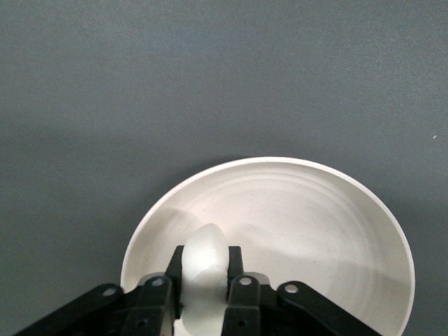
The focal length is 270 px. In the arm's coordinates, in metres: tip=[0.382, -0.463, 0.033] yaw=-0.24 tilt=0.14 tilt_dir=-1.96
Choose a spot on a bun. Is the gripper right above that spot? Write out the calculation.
Bun: pixel (204, 270)
Going straight down, the gripper lands at: (209, 273)
Gap right in the picture ≈ 0.001 m
Gap up in the picture ≈ 0.025 m
Picture right, in the arm's axes = (cos(yaw), sin(yaw)) = (cos(-0.24), sin(-0.24)) = (0.971, -0.238)
Picture up, in the arm's axes = (-sin(yaw), cos(yaw)) = (0.238, 0.971)
Move = gap right × picture right + gap up × picture up = 0.001 × (0.971, -0.238) + 0.025 × (0.238, 0.971) = (0.007, 0.024) m
Goal = tip + move = (0.382, -0.463) + (0.007, 0.024) = (0.389, -0.439) m
Length of the move = √(0.007² + 0.024²) = 0.025 m
Lined up (within 0.02 m)? 0.025 ≥ 0.02, so no
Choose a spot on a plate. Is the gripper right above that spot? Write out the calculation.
Plate: pixel (314, 217)
Going straight down, the gripper lands at: (209, 273)
Gap right in the picture ≈ 0.074 m
Gap up in the picture ≈ 0.020 m
Picture right, in the arm's axes = (cos(yaw), sin(yaw)) = (cos(-0.24), sin(-0.24)) = (0.971, -0.238)
Picture up, in the arm's axes = (-sin(yaw), cos(yaw)) = (0.238, 0.971)
Move = gap right × picture right + gap up × picture up = 0.074 × (0.971, -0.238) + 0.020 × (0.238, 0.971) = (0.077, 0.002) m
Goal = tip + move = (0.382, -0.463) + (0.077, 0.002) = (0.459, -0.461) m
Length of the move = √(0.077² + 0.002²) = 0.077 m
Lined up (within 0.02 m)? 0.077 ≥ 0.02, so no
